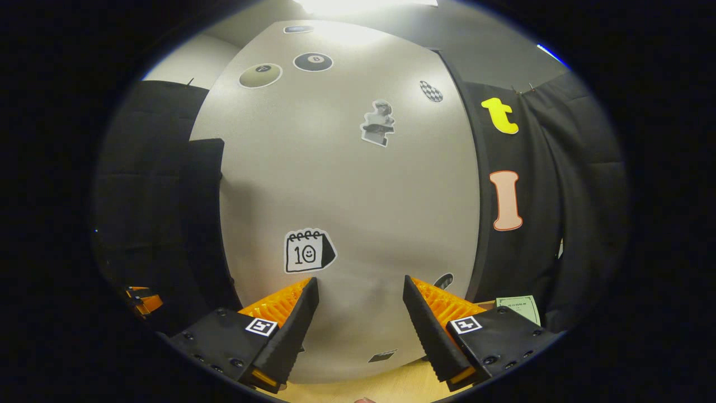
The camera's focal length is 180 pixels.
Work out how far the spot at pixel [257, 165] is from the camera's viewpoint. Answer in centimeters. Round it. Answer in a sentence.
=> From where the picture was taken, the spot at pixel [257, 165] is about 13 centimeters away.
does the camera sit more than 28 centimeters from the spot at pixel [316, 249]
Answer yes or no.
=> No
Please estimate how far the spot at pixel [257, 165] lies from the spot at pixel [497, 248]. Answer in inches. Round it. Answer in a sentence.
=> The real-world distance between the spot at pixel [257, 165] and the spot at pixel [497, 248] is approximately 32 inches.
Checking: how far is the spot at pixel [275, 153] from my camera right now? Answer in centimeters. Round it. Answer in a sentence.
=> From where the picture was taken, the spot at pixel [275, 153] is about 13 centimeters away.
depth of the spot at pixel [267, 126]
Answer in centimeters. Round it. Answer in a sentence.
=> The camera sees the spot at pixel [267, 126] at a depth of 13 centimeters.
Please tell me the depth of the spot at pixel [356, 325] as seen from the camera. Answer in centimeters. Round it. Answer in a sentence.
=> The estimated depth of the spot at pixel [356, 325] from the camera is 15 centimeters.
